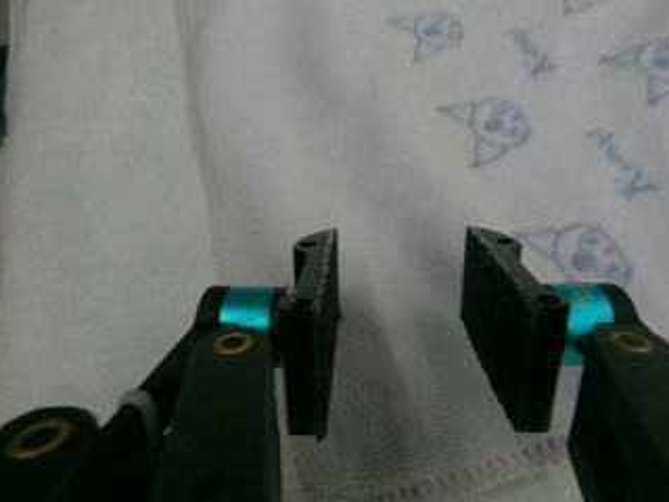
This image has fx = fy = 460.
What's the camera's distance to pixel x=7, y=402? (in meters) approximately 0.140 m
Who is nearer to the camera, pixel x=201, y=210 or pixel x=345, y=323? pixel x=345, y=323
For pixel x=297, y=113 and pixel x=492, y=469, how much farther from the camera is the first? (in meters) approximately 0.091 m
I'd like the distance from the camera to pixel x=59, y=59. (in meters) approximately 0.211 m
